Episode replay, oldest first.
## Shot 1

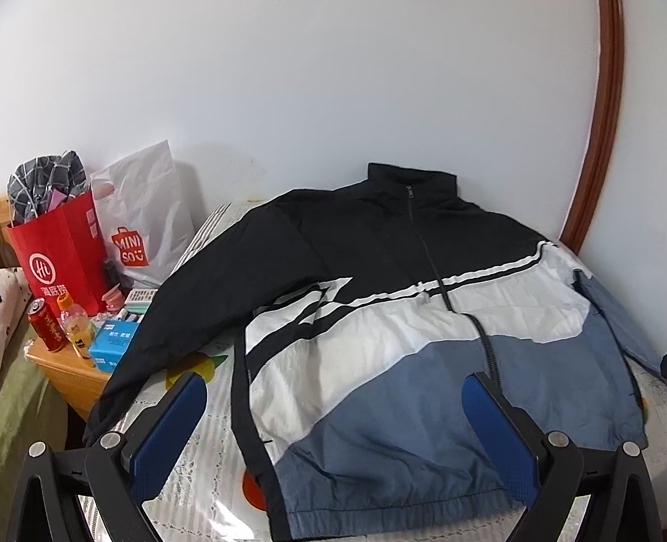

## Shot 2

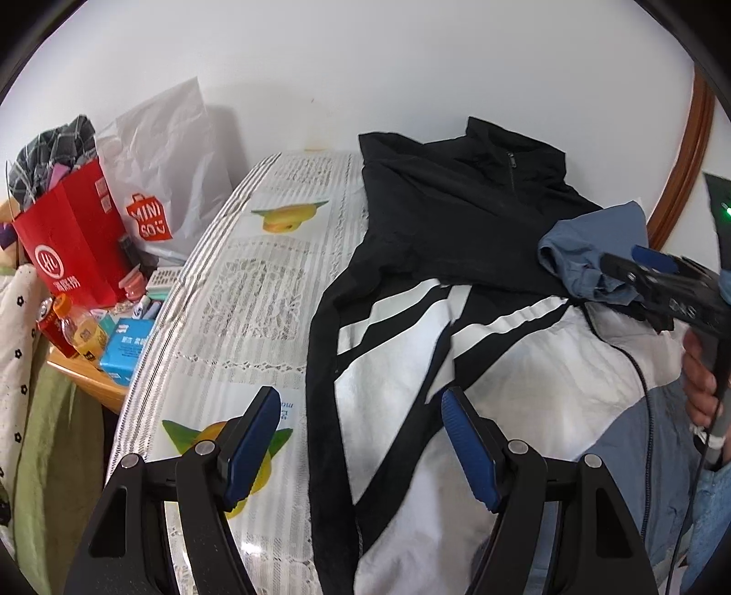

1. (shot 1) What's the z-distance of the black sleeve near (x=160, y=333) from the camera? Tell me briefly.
Somewhere near 31.5 centimetres.
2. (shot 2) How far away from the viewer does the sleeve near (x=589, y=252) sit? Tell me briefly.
21.5 centimetres.
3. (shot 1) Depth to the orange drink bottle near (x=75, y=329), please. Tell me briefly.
I'd say 40.0 centimetres.
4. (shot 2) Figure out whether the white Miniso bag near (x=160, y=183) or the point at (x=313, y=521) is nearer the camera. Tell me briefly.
The point at (x=313, y=521) is the nearer one.
